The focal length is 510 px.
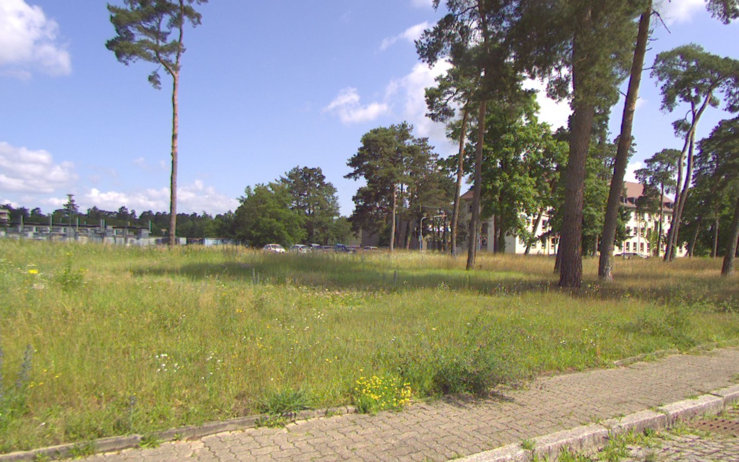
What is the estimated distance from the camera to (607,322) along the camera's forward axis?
8765 mm

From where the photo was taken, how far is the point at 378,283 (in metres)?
14.4

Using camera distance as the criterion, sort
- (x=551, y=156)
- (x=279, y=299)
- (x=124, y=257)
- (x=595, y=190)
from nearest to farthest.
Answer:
(x=279, y=299), (x=124, y=257), (x=551, y=156), (x=595, y=190)

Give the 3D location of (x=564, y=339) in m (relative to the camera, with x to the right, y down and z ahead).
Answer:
(2.83, 1.53, 7.48)

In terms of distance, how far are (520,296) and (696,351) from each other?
5077 mm

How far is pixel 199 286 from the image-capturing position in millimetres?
13201

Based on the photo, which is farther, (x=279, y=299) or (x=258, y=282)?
(x=258, y=282)

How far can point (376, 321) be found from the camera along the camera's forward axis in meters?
9.32

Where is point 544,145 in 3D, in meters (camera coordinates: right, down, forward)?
(18.14, -8.46, 53.90)

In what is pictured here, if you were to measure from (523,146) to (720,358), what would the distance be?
4760 cm

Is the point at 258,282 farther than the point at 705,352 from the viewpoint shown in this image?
Yes

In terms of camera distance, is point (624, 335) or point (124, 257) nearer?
point (624, 335)

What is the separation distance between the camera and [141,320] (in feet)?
22.8

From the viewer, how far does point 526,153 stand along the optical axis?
52100 millimetres

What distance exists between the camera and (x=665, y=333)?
27.4 ft

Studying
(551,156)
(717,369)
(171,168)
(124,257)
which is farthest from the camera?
(551,156)

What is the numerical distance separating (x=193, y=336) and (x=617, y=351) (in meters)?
5.97

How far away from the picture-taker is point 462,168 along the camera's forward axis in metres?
54.3

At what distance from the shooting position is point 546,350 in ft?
22.5

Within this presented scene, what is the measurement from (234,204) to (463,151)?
36493 mm

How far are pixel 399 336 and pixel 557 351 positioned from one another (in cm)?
233

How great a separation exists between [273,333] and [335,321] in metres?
1.55

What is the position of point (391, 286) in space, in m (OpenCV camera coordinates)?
(0.63, 1.56, 14.93)
